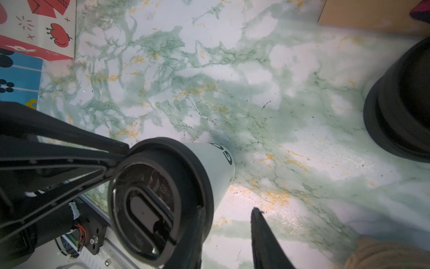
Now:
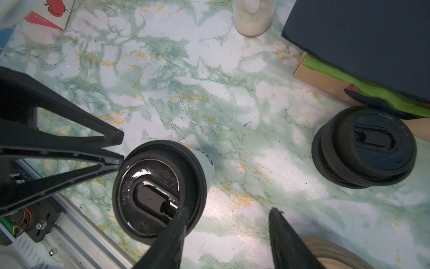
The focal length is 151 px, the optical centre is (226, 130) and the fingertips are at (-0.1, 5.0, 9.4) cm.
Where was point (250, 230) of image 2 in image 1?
[293, 233]
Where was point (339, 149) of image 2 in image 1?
[415, 106]
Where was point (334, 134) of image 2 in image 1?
[404, 86]
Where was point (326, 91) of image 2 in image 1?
[374, 29]
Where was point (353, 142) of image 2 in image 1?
out of view
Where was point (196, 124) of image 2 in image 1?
[207, 119]
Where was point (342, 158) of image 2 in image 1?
[422, 119]
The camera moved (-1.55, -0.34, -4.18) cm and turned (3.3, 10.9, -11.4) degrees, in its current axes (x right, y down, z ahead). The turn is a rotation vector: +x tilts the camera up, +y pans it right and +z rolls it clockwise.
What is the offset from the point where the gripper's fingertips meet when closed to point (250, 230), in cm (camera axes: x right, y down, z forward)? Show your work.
In image 1: (293, 233)
Lens distortion: small
Corrected for the turn = (293, 233) rotated by (-3.3, -10.9, 11.4) degrees = (241, 249)
Shift in y = 249 - 230 = 19 px
Pixels from centre = 249 - 130 = 119 px
Depth = (focal length · move down - pixels from centre · move ahead) / shift = (151 · (-0.34) - 119 · (-4.18)) / 19 = (-51.34 - (-497.42)) / 19 = 446.08 / 19 = 23.5 cm
Right of the camera ≈ 3.7 cm
Down from the camera ≈ 14.7 cm
From the fingertips = (right, down, depth) - fingertips = (3.7, 14.7, 23.5) - (-0.1, 5.0, 9.4) = (3.8, 9.7, 14.1) cm
Would closing now pinch that exact spot? no
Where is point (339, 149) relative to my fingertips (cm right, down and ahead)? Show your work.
In image 1: (415, 106)
Lens distortion: small, but non-square pixels can throw off triangulation
Estimated depth ≈ 17.3 cm
Right of the camera ≈ 12.9 cm
Down from the camera ≈ 2.0 cm
From the fingertips = (right, down, depth) - fingertips = (12.9, 2.0, 17.3) - (-0.1, 5.0, 9.4) = (13.0, -3.0, 7.9) cm
Would closing now pinch that exact spot? no
